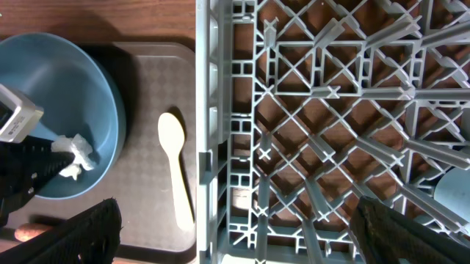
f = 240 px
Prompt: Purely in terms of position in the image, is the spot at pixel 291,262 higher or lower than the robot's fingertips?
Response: The spot at pixel 291,262 is lower in the image.

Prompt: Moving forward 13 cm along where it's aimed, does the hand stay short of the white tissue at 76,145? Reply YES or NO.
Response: YES

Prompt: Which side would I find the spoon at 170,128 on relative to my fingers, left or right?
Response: left

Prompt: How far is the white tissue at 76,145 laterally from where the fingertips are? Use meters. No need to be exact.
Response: Something like 0.20 m to the left.

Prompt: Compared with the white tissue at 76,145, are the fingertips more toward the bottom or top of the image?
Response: The fingertips are nearer the bottom of the image than the white tissue at 76,145.

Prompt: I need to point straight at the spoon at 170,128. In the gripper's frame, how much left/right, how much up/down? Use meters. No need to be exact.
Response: Move 0.08 m to the left and 0.05 m down.

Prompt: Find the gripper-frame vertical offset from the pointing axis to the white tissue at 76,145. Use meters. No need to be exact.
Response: Shift 0.07 m down.

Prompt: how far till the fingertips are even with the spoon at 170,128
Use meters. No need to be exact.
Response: 0.20 m.

